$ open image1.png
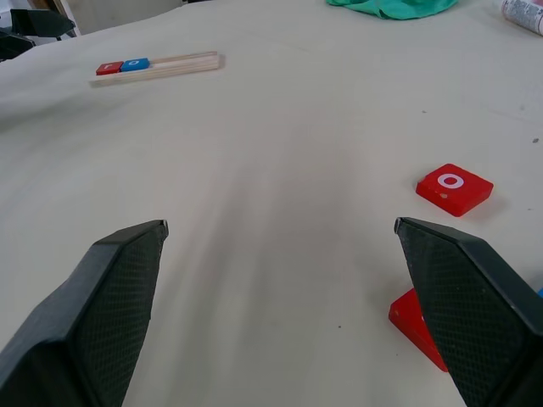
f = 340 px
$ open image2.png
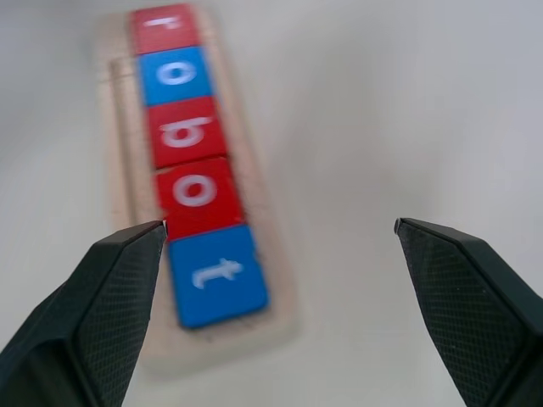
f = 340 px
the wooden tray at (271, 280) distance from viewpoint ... 5 inches
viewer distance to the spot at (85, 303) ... 2 inches
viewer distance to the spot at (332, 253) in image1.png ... 7 inches
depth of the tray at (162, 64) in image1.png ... 17 inches
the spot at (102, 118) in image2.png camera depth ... 6 inches
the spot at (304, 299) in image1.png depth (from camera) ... 6 inches
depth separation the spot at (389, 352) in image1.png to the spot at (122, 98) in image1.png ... 10 inches
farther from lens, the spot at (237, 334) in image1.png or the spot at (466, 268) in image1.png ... The spot at (237, 334) in image1.png
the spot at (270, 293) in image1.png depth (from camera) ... 6 inches
